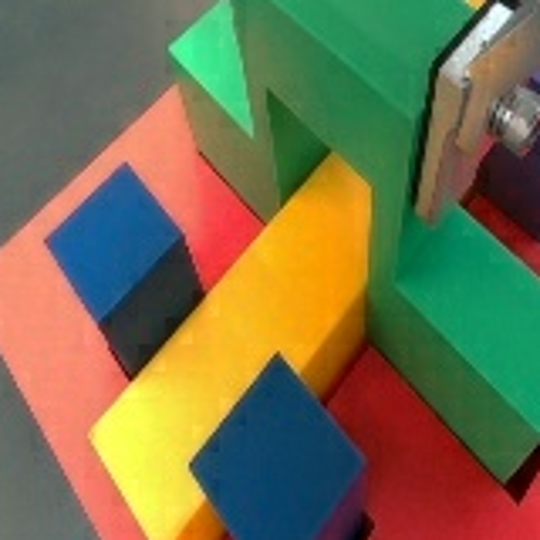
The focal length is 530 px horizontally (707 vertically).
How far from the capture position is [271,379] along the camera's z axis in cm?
13.3

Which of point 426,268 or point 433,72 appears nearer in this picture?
point 433,72

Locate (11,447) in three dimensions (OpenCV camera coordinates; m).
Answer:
(-0.117, 0.060, 0.255)

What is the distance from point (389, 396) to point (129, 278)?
92mm

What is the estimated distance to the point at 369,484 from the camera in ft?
0.57

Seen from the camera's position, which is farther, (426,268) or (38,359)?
(38,359)

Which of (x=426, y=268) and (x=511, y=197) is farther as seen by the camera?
(x=511, y=197)

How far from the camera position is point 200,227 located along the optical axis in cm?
22.1

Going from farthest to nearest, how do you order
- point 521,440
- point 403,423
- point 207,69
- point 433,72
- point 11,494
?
point 11,494 > point 207,69 > point 403,423 > point 521,440 > point 433,72

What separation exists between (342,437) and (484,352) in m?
0.05

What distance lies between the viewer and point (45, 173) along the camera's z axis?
12.34 inches

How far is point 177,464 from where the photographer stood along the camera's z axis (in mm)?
154

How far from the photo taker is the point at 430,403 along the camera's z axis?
0.585 feet

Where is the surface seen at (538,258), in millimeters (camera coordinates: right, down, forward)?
(103, -3, 194)

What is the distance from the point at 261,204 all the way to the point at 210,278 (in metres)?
0.03

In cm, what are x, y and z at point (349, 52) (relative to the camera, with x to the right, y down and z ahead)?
(1.9, -3.9, 12.0)

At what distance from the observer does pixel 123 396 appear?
0.534 ft

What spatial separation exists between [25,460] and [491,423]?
0.20 meters

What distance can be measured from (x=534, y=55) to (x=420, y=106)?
2.4cm

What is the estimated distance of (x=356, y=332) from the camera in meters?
0.18

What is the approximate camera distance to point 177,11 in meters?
0.35

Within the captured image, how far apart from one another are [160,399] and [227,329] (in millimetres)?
25

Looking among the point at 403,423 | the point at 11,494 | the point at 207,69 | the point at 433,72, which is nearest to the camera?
the point at 433,72
